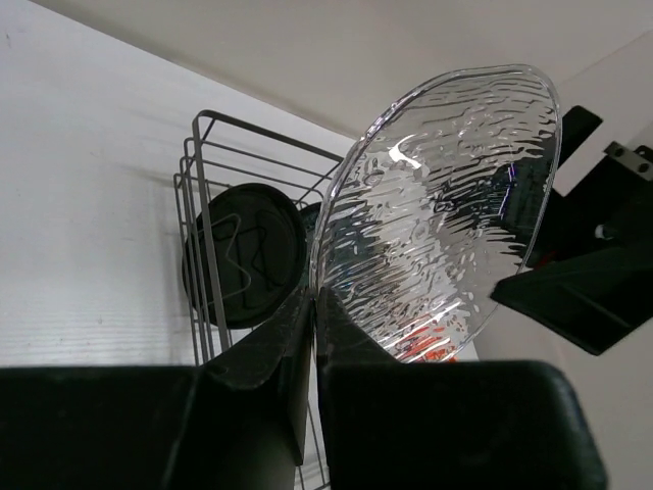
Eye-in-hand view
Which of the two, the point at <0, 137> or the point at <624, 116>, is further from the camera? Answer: The point at <624, 116>
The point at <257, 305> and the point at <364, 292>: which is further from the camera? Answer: The point at <257, 305>
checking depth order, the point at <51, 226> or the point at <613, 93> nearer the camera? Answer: The point at <51, 226>
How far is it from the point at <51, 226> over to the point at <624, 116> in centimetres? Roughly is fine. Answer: 93 centimetres
